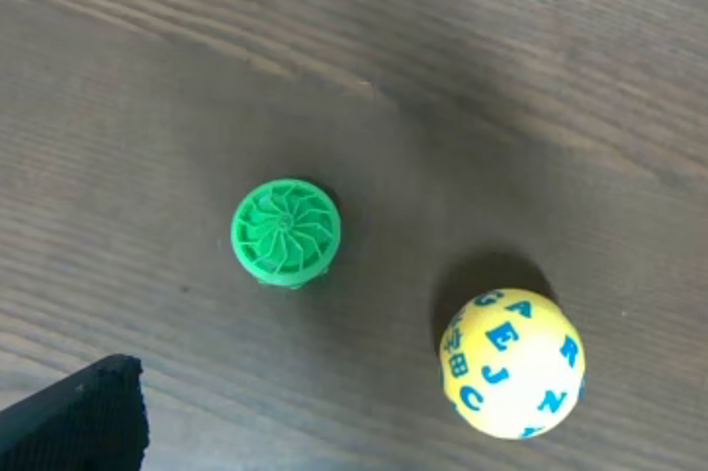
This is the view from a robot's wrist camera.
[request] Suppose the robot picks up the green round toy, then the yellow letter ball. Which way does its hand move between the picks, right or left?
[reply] Right
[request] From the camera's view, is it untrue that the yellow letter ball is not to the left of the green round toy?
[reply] No
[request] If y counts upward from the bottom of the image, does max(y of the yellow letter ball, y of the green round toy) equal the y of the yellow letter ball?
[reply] No
